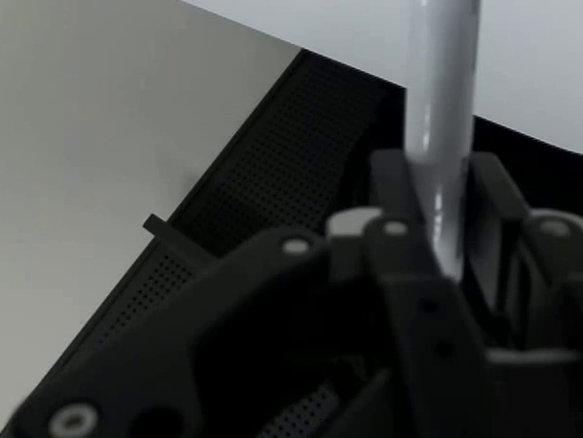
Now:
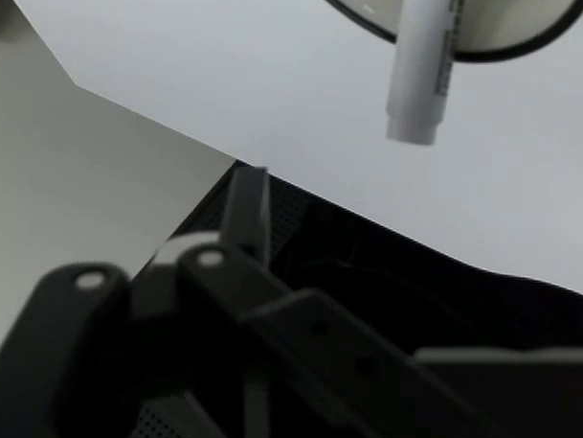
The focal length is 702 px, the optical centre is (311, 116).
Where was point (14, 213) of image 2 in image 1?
[79, 116]
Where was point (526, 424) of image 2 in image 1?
on the gripper
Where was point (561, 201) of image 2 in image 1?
out of view
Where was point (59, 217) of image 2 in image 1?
[123, 118]
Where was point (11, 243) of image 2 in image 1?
[78, 146]
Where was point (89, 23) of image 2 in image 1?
out of view
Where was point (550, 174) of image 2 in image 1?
out of view
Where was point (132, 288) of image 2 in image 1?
on the gripper
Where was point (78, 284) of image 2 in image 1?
on the gripper
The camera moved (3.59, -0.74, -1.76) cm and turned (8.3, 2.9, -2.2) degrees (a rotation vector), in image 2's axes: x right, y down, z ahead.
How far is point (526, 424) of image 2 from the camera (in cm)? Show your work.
In image 1: it moves with the camera, so can't triangulate
Depth ~ 8.5 cm
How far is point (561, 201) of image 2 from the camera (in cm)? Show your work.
In image 1: out of view, so can't triangulate
Depth ~ 36.2 cm
